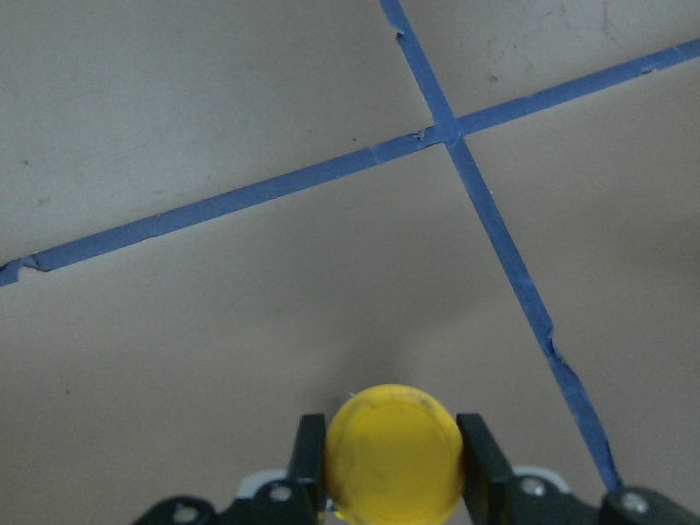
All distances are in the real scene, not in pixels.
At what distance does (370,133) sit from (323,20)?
69mm

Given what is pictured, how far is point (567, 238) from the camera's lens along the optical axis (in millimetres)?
236

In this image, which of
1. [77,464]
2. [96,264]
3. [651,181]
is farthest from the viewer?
[651,181]

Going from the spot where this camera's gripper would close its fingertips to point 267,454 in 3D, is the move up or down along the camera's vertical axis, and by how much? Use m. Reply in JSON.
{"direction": "down", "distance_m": 0.020}

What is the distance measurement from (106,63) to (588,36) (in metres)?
0.248

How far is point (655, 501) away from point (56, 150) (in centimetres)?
26.0

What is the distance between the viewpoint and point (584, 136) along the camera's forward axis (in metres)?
0.252

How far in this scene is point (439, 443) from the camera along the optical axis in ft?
0.472

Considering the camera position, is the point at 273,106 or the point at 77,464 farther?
the point at 273,106

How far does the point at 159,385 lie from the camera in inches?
8.28

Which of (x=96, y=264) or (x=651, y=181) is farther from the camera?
(x=651, y=181)

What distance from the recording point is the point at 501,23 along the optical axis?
0.268m

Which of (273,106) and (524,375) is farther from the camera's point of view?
(273,106)

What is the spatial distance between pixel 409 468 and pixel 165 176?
169 mm

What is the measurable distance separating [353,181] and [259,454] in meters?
0.127

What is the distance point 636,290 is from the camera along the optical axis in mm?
231

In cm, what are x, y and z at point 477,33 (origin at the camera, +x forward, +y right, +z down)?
(26.5, 6.5, -12.0)

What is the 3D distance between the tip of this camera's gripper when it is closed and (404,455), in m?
0.018

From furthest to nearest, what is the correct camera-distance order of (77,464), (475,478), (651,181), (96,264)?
1. (651,181)
2. (96,264)
3. (77,464)
4. (475,478)

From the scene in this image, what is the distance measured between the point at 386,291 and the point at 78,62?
0.617 ft

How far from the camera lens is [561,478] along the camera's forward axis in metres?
0.208

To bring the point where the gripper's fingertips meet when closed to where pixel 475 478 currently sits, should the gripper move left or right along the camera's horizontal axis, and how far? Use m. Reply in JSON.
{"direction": "right", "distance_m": 0.021}

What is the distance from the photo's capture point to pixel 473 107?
9.96 inches

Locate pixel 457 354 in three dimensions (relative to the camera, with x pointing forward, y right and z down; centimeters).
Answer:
(21.9, 4.5, 4.0)

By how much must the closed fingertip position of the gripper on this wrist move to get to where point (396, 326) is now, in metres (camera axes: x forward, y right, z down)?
(0.061, 0.008, -0.030)

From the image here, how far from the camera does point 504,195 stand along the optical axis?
24.1 centimetres

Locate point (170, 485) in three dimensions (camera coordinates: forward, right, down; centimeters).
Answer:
(20.0, -7.2, 8.8)
